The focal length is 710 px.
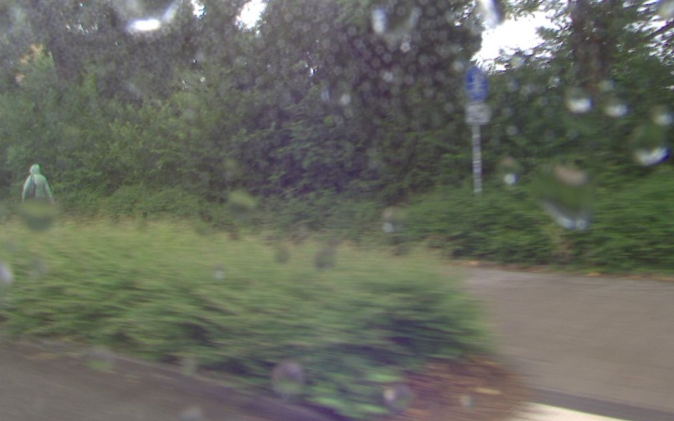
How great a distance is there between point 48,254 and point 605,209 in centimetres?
742

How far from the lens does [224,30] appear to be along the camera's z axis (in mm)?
14575

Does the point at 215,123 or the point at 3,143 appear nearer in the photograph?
the point at 215,123

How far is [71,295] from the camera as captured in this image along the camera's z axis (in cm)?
641

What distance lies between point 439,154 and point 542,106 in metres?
1.99

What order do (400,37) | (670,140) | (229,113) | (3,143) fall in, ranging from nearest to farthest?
(670,140), (400,37), (229,113), (3,143)

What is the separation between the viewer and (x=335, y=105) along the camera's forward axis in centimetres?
1697

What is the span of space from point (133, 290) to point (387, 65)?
1072 cm

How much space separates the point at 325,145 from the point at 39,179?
7468 millimetres

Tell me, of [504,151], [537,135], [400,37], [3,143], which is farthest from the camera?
[3,143]

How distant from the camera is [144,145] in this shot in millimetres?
16892

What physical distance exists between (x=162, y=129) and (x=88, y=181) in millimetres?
2389

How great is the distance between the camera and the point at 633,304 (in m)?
7.83

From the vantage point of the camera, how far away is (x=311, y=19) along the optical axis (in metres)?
13.5

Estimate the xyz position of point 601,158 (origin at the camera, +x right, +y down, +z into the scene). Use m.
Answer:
(3.91, -0.76, 10.65)

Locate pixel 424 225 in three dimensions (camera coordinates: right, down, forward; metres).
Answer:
(1.41, 0.23, 11.52)

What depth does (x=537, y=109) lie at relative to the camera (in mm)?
11637

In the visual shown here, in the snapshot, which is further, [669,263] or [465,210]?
[465,210]

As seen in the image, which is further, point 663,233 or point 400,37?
point 400,37

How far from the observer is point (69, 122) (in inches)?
792

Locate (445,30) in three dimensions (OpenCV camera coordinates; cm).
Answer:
(244, -392, 1591)

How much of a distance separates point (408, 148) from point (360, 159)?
1.01 meters

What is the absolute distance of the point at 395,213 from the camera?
13211 millimetres
